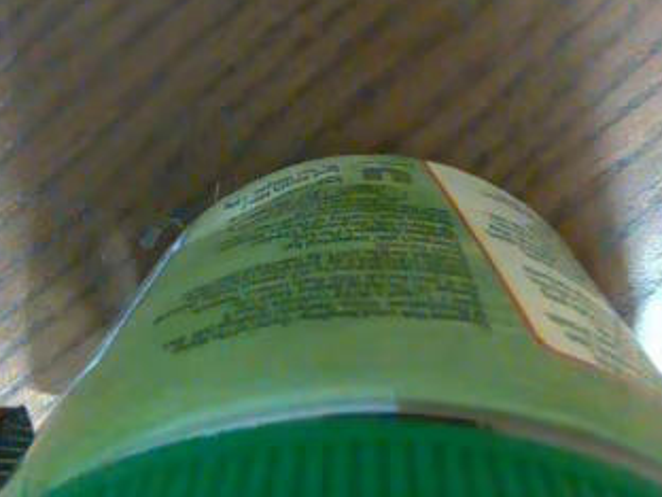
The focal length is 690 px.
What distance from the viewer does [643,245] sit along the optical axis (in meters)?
0.10

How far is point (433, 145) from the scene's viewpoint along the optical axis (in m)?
0.09

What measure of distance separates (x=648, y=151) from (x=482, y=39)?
0.092 ft

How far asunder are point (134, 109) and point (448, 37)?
0.04m

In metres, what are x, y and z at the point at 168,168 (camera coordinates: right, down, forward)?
(-0.023, -0.011, 0.097)

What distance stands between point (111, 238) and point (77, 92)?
0.02 m

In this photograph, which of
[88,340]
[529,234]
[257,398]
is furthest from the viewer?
[88,340]

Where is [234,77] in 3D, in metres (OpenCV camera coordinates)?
(-0.013, -0.023, 0.092)

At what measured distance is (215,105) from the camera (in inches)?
3.68

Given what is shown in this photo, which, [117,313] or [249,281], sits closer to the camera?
[249,281]

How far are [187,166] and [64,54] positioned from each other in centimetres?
2.2

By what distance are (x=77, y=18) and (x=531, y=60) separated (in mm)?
60

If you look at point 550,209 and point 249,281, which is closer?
point 249,281

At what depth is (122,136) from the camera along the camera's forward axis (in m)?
0.10

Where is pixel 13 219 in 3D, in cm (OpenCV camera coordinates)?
(-4.6, -0.4, 10.1)

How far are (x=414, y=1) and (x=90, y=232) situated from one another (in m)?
0.06

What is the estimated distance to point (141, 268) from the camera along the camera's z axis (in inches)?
4.06

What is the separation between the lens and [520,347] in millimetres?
62

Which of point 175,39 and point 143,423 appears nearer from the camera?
point 143,423

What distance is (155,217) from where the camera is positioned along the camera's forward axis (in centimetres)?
10.0

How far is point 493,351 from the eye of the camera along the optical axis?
61 millimetres

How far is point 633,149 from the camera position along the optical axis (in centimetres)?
9.3

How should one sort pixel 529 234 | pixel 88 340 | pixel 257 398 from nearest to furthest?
pixel 257 398 → pixel 529 234 → pixel 88 340
